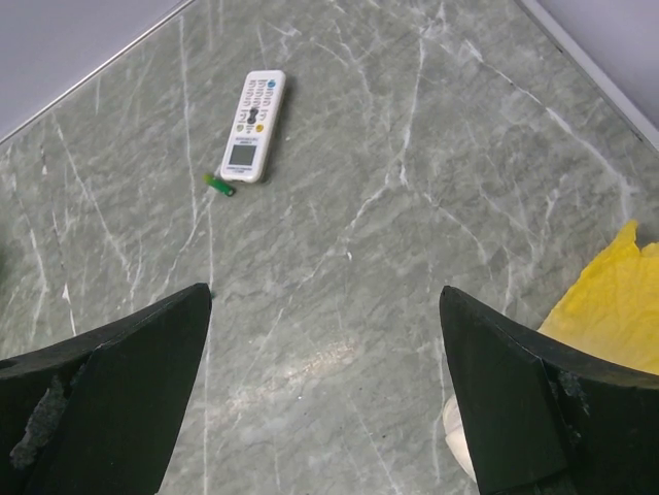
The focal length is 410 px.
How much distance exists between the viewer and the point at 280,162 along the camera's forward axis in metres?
0.439

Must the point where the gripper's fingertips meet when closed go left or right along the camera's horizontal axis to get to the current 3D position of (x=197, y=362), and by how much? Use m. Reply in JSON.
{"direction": "left", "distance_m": 0.043}

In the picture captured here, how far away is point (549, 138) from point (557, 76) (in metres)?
0.062

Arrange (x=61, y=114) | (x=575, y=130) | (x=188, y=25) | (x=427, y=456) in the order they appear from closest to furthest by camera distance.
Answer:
(x=427, y=456) → (x=575, y=130) → (x=188, y=25) → (x=61, y=114)

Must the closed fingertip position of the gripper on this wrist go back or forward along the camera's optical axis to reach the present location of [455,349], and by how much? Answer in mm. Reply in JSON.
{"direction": "back", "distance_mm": 21}

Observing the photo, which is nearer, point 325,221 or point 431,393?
point 431,393

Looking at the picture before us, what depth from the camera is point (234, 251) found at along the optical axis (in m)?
0.431

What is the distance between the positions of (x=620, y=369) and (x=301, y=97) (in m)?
0.431

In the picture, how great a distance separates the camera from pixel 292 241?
411 mm

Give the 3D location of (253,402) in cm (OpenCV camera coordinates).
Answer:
(-7.9, 14.9, 38.2)

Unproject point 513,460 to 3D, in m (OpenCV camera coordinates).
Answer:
(0.038, 0.046, 0.086)

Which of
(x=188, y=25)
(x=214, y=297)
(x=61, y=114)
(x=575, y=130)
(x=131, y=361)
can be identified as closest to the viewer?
(x=131, y=361)

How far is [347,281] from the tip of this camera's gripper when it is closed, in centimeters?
23.3

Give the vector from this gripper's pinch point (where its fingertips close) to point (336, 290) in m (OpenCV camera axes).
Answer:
(0.004, 0.024, 0.234)

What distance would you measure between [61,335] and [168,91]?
33.1 centimetres

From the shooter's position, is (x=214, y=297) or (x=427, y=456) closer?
(x=427, y=456)

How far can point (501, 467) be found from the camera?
0.302 feet

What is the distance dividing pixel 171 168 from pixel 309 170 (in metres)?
0.184

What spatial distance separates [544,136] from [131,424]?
0.375 meters

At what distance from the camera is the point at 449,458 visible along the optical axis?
319mm

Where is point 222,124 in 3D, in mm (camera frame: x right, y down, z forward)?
(-136, -143, 479)

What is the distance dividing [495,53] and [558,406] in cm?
40.4

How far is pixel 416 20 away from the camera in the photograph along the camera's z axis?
16.86 inches

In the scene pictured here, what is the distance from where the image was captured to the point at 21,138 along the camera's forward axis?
60.2cm

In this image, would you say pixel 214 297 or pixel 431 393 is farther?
pixel 214 297

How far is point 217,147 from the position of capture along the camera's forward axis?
473 mm

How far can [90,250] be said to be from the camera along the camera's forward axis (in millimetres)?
501
